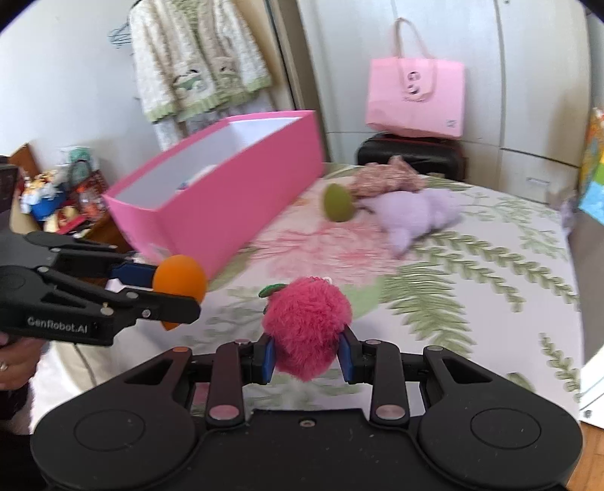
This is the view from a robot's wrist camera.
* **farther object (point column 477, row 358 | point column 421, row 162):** point column 421, row 162
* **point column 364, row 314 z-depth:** 24 centimetres
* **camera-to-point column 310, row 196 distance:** 40 centimetres
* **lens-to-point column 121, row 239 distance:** 108 centimetres
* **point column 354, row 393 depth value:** 19 centimetres
